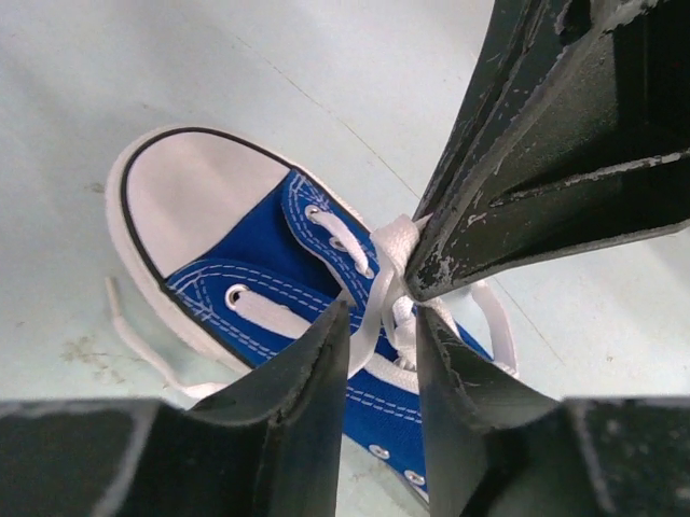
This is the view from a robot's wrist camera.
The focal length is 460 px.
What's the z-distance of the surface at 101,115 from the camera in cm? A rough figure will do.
That's 22cm.

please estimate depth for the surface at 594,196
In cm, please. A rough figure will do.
12cm, roughly.

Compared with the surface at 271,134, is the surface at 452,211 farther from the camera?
No

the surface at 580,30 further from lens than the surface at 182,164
No

